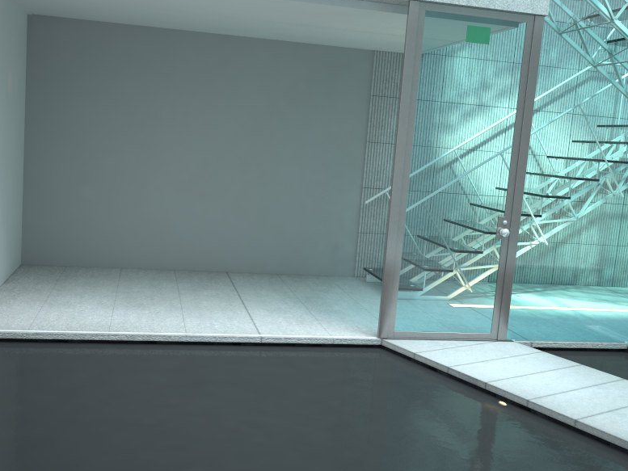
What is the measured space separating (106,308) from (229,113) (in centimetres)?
214

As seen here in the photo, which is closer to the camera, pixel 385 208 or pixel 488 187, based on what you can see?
pixel 488 187

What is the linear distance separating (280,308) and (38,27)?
2945 millimetres

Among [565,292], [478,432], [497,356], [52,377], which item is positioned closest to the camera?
[478,432]

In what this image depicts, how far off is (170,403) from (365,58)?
3.89 meters

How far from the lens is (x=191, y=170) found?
6.02 meters

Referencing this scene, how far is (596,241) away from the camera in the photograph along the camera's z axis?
15.5 feet

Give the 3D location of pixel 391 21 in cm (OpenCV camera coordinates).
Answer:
(51, -141, 473)

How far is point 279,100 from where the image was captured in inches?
240

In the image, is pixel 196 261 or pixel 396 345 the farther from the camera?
pixel 196 261

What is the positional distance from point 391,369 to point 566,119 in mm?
1939

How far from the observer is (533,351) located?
448 cm

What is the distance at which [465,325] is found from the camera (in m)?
4.60

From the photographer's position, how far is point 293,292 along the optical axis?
18.5ft

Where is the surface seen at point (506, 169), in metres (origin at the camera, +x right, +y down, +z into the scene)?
(1.20, -0.41, 4.50)

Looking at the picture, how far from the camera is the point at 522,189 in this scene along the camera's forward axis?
4.54m

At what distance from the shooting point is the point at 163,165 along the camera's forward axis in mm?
5961

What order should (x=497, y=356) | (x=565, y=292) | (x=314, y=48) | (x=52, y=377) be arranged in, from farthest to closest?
(x=314, y=48) > (x=565, y=292) > (x=497, y=356) > (x=52, y=377)

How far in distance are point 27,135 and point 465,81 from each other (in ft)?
11.4

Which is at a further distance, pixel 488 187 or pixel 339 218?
pixel 339 218

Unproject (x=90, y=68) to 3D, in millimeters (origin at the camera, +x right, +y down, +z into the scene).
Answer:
(-1796, -1347, 5723)

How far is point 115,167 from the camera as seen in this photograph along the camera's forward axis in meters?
5.88

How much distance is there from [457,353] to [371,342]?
1.71 feet
